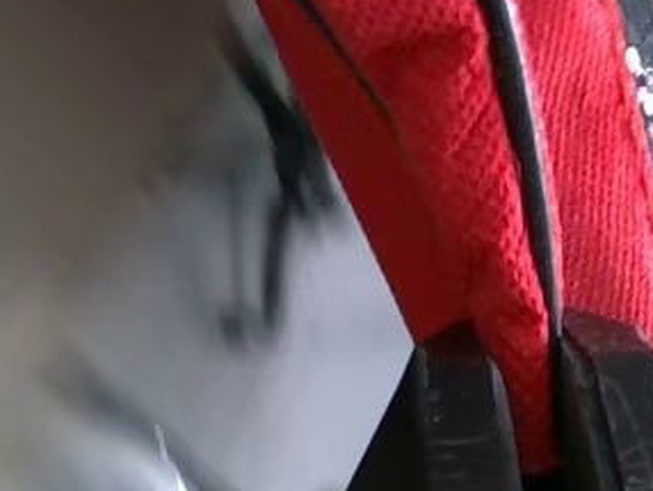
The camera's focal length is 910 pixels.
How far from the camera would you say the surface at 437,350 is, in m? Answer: About 0.080 metres from the camera.
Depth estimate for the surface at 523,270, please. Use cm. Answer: I'd estimate 7.8 centimetres.
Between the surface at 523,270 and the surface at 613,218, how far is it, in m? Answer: About 0.021 metres, straight-line.
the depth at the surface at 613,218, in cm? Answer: That's 9.4 centimetres.
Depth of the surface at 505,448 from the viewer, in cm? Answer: About 6.9 centimetres from the camera.
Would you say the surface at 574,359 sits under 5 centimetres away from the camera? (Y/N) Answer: N
